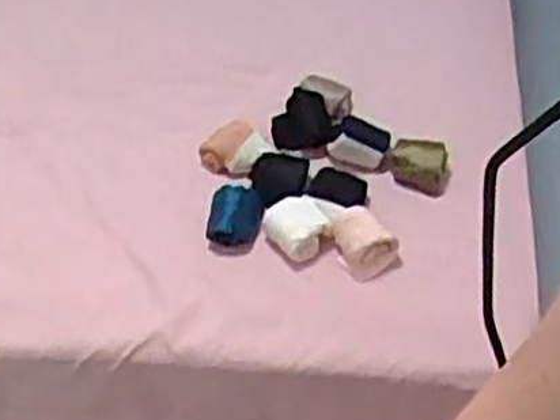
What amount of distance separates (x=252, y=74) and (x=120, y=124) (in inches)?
7.51

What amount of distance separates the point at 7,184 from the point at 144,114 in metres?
0.191

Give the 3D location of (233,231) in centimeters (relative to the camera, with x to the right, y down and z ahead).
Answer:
(-5.4, 2.5, 105.7)

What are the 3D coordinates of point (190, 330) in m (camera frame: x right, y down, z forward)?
(-0.098, 0.133, 1.005)

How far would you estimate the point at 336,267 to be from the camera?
104.1 cm

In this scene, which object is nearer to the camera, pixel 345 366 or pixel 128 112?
pixel 345 366

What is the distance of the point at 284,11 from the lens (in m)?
1.363

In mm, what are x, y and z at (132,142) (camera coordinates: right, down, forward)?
(-186, -86, 1157)

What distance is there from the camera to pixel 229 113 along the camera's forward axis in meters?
1.232

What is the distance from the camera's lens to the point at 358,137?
1.107m

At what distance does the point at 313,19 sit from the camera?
4.570 ft

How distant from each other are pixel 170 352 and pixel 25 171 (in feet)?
1.073

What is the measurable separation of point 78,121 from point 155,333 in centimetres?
33.8

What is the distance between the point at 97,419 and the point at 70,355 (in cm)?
12.7

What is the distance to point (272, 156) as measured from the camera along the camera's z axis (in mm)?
1113

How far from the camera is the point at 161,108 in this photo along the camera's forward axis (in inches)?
46.25

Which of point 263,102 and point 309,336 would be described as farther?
point 263,102

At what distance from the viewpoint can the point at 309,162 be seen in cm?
111.1

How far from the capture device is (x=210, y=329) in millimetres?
1008

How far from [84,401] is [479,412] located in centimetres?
76.2
